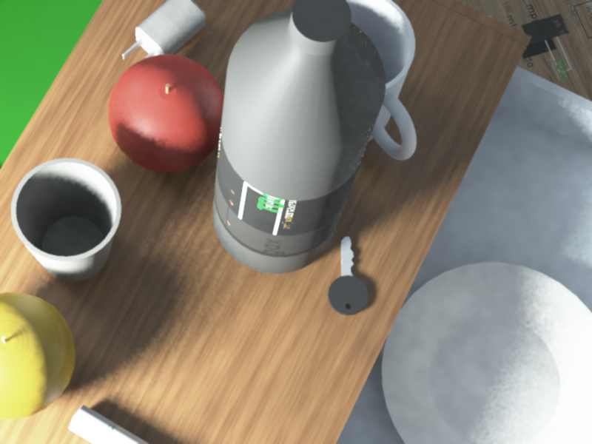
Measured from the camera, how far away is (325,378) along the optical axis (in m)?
0.969

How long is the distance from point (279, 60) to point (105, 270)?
0.295 metres

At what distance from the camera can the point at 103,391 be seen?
3.126ft

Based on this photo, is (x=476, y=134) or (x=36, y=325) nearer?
(x=36, y=325)

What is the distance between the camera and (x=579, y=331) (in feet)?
3.486

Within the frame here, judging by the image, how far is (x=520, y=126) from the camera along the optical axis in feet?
3.697

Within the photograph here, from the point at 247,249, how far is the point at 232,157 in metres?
0.131

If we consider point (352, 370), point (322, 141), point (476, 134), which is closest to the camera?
point (322, 141)

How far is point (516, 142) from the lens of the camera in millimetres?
1122

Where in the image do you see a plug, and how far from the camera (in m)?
[169,28], 1.014 m

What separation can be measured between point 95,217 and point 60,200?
0.029 meters

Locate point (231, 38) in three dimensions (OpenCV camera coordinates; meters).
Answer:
(-0.047, -0.135, 1.043)

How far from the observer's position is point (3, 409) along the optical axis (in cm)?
89.1

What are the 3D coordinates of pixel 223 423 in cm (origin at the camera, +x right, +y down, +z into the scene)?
(-4.8, 13.5, 95.3)

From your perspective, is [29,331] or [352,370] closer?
[29,331]

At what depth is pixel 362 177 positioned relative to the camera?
40.06 inches

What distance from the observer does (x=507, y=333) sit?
106.8 centimetres

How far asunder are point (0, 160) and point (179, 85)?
1.754 ft

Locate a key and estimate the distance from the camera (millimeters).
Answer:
[347,286], 987 millimeters
